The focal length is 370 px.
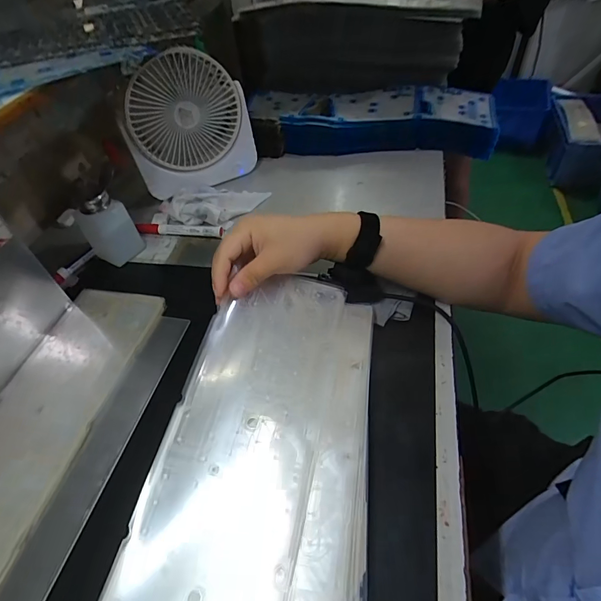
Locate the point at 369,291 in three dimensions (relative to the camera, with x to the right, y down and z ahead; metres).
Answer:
(0.080, -0.011, 0.437)

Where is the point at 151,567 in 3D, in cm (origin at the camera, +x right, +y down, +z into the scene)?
(-10.5, 18.8, 26.3)

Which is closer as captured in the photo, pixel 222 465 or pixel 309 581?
pixel 309 581

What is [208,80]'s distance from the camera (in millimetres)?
586

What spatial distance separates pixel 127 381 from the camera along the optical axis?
0.409 meters

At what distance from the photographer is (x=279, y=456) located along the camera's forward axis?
0.308m

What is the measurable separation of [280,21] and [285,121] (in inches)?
7.99

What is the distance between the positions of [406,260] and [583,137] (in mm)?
2561

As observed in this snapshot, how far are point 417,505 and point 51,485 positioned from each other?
0.325m

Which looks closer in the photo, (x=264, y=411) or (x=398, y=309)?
(x=264, y=411)

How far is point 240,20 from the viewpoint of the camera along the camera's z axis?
737mm

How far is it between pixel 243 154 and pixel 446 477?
0.568 meters

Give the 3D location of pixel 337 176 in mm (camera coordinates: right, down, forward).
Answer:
(66, -219, 659)

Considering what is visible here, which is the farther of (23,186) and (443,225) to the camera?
(23,186)

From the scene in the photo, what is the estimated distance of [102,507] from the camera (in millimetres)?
334

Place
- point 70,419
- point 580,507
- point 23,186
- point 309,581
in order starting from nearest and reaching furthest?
point 309,581
point 580,507
point 70,419
point 23,186

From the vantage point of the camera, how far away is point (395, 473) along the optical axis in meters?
0.320

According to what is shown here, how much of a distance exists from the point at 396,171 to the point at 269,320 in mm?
413

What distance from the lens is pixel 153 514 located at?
282 millimetres

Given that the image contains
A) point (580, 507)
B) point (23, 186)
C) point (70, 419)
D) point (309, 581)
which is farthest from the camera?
point (23, 186)

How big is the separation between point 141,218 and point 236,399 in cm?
43.8

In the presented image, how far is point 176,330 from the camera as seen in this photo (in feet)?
1.476

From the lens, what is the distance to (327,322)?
1.285ft
